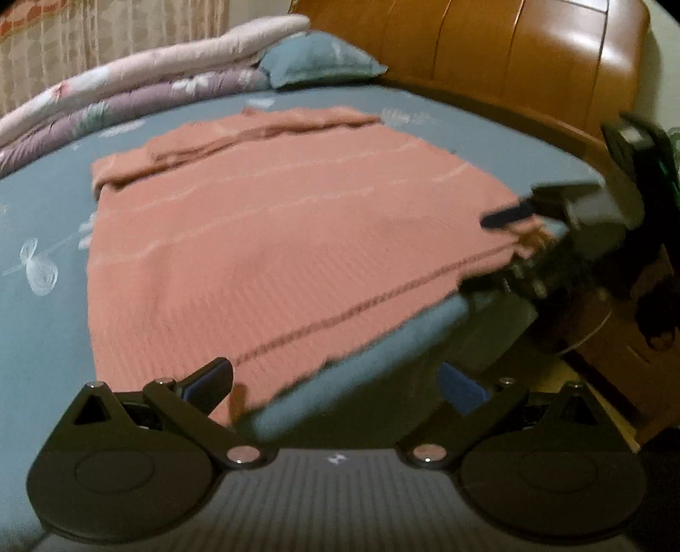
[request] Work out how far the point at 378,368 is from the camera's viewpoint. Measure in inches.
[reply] Relative to the camera, the point at 378,368 sits at a depth of 7.1 inches.
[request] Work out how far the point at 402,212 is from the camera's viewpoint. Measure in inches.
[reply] Relative to the camera, the point at 402,212 sits at a depth of 11.1 inches.
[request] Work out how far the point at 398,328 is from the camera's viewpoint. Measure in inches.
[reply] Relative to the camera, the point at 398,328 sits at a depth of 7.8 inches.
